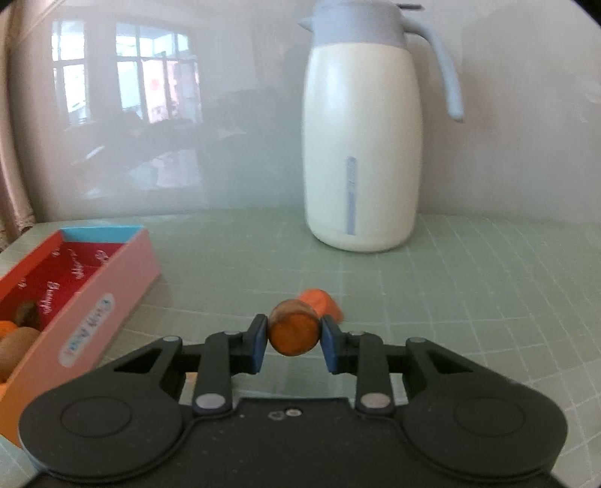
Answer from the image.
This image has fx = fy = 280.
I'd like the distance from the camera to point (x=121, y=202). Roughly 46.1 cm from the viewpoint.
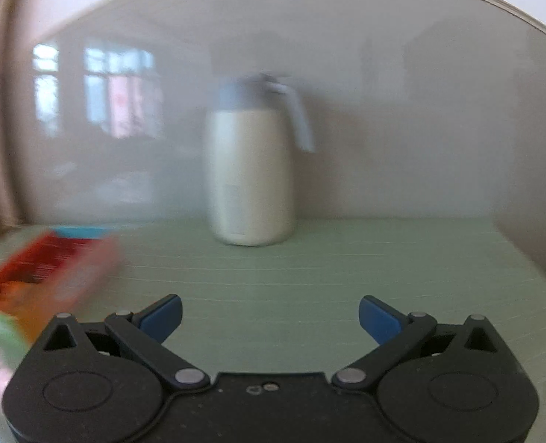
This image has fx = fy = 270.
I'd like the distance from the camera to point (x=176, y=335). Roughly 26.0 cm from the viewpoint.
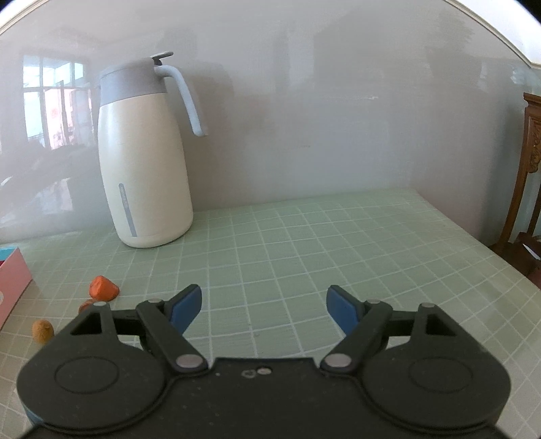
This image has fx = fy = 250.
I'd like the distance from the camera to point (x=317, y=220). Roughly 38.3 cm from the viewpoint.
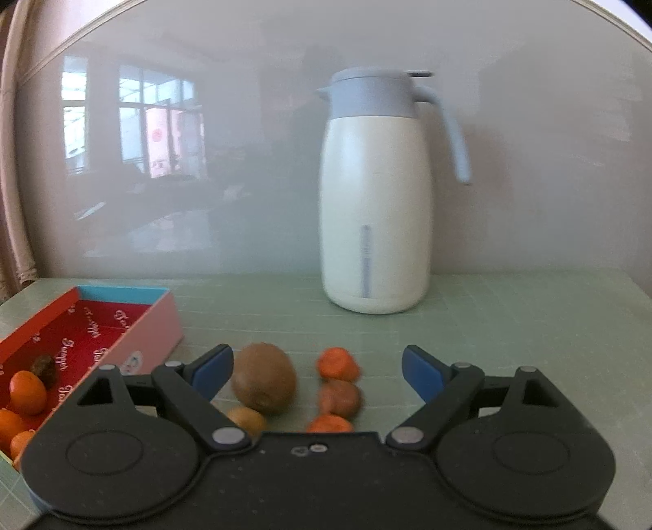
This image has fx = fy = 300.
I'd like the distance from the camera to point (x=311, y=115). Roughly 37.3 cm from the viewpoint.
